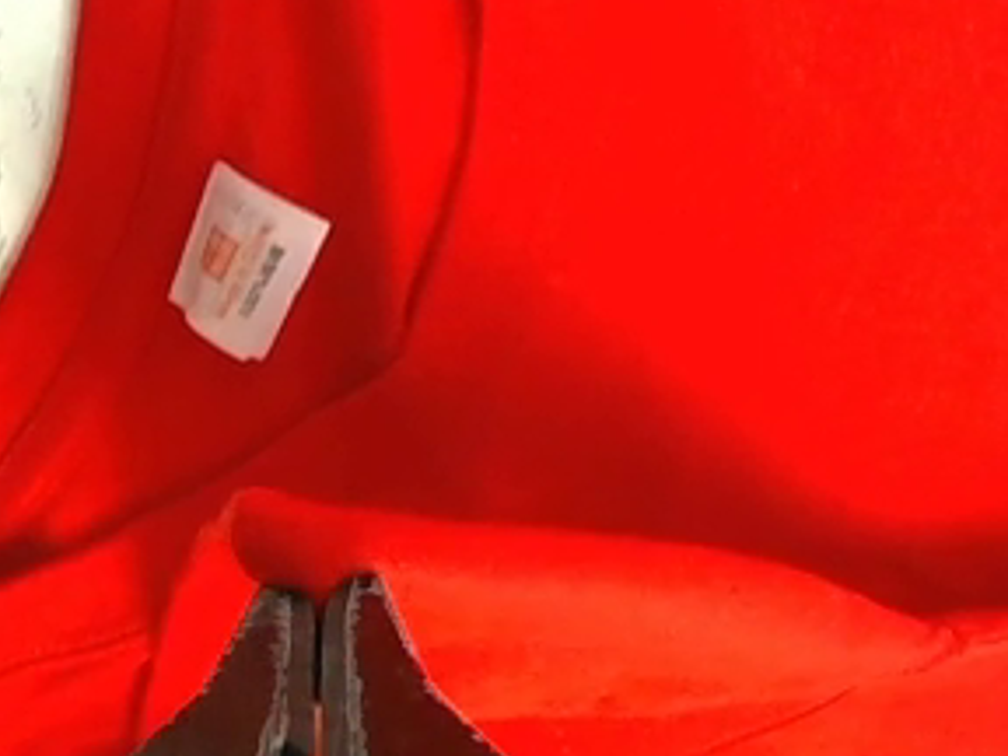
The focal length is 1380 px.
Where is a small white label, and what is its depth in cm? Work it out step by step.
Position in the image: (250, 253)
Opposite edges: (204, 334), (274, 194)
Span in pixels = √((274 - 204)² + (334 - 194)²) = 157 px
Real span ≈ 2.7 cm
Distance from the camera = focal length · real span / span in pixels = 1380 · 2.7 / 157 = 23.7 cm
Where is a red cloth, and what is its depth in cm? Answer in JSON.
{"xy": [831, 47], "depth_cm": 26.8}
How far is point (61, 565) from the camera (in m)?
0.244
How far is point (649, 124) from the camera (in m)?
0.259
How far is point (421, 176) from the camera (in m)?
0.244
